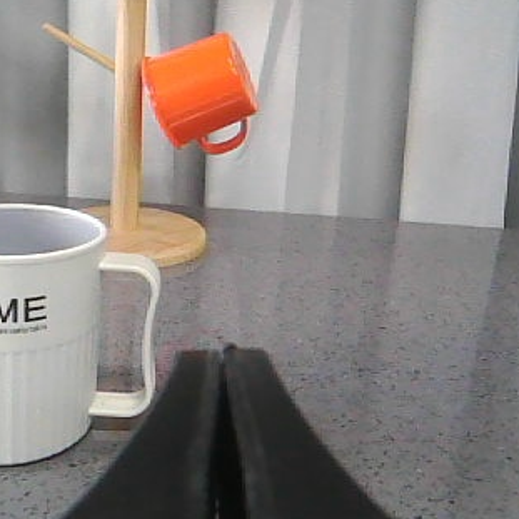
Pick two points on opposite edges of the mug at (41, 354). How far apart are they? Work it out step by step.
Physical span ≈ 11.9 cm
Edge pixels: (33, 205), (47, 458)
Span in pixels = √((47 − 33)² + (458 − 205)²) = 253 px
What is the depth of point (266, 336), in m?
0.506
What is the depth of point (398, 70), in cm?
75.4
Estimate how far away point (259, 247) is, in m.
0.665
